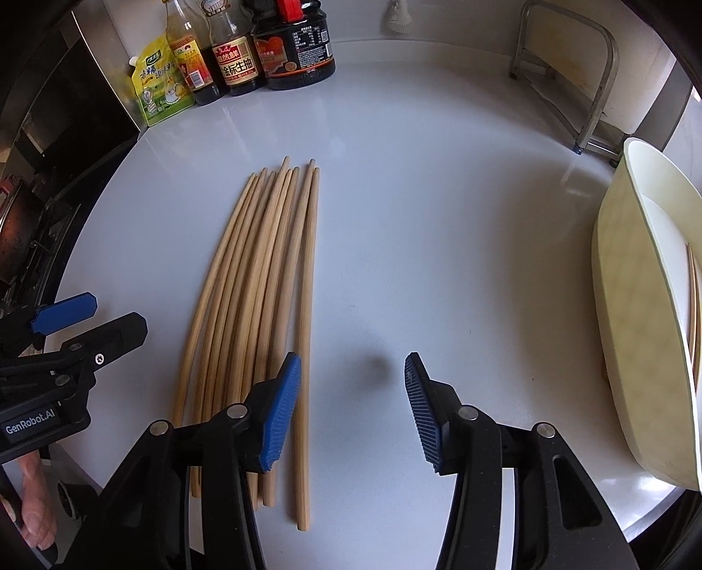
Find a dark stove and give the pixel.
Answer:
(48, 252)

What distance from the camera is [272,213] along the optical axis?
6.77 inches

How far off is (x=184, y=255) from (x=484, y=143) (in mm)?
276

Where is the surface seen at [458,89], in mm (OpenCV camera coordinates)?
(133, -264, 244)

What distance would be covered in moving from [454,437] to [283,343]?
0.334ft

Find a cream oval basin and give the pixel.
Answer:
(623, 307)

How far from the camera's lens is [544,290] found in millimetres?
140

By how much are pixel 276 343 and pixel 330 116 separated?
229 millimetres

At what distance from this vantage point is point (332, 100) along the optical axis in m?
0.246

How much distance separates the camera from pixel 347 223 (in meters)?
0.172

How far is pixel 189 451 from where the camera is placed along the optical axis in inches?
2.43

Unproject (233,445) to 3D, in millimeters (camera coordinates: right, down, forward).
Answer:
(-33, 40, 61)

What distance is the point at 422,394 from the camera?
9.1 centimetres

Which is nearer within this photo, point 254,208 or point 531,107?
point 254,208

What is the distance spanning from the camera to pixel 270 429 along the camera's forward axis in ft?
0.236

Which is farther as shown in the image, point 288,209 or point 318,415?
point 288,209

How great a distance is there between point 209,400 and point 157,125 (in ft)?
1.699

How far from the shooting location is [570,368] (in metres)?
0.120

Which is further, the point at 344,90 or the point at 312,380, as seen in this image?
the point at 344,90
